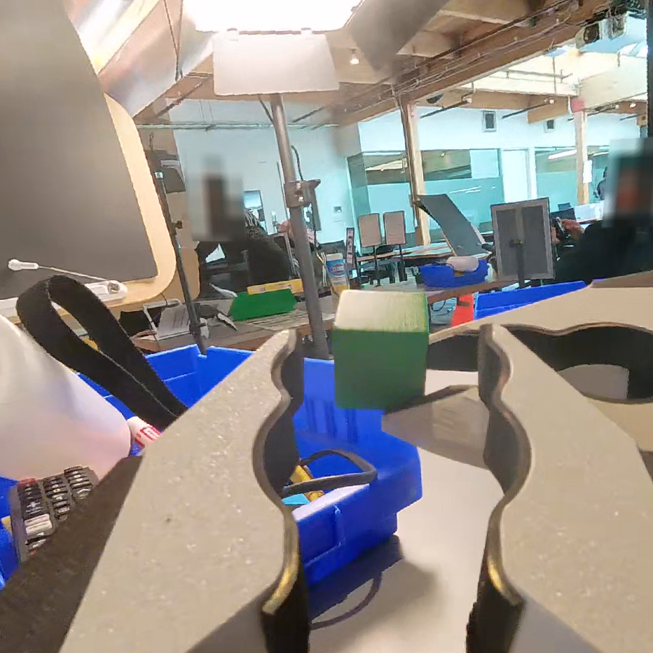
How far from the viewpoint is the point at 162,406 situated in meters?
0.345

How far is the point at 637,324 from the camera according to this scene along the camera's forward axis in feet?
0.510

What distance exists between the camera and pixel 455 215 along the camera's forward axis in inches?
127.92

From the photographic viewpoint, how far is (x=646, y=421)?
128mm

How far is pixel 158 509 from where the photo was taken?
0.084 meters

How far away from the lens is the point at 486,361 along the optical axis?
0.124 metres

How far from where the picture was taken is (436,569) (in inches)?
11.44

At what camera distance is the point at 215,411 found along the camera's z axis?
0.346 feet
